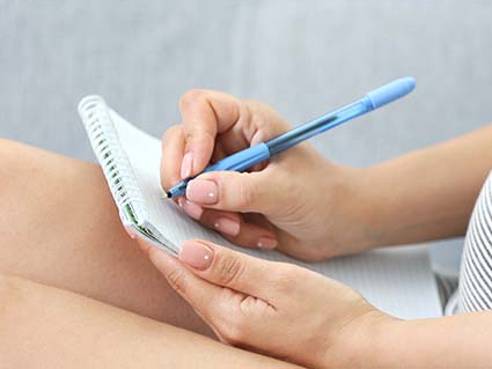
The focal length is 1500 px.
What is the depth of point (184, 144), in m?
0.77
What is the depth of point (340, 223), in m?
0.80
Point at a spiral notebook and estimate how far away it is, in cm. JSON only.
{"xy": [171, 224], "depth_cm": 72.7}
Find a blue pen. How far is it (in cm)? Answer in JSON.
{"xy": [307, 130], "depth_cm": 76.9}
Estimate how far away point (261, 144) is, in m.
0.77
